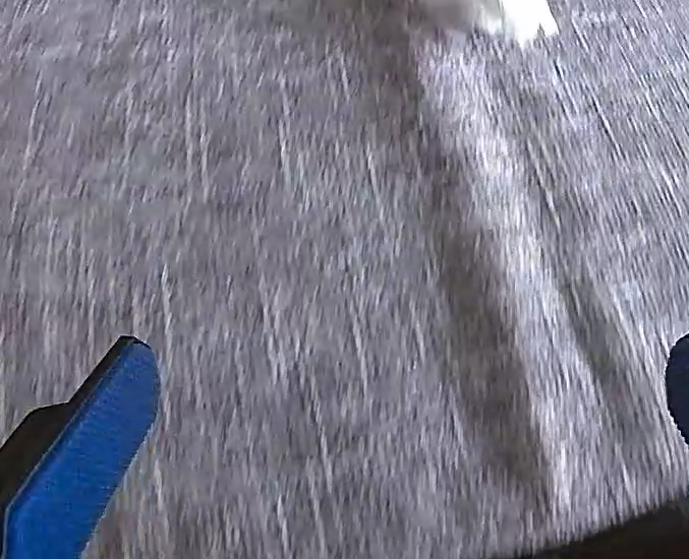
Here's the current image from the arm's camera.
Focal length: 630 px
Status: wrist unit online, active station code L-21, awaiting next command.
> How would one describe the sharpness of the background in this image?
Blurred, with streaks suggesting motion
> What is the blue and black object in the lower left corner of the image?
A gripper finger
> What's the 3D distance the grey tablecloth at (213,141) to the surface at (251,261)? Round it.
roughly 2 inches
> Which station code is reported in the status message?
L-21
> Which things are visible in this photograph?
Grey fabric surface, two blue gripper fingers, a blurry whitish object
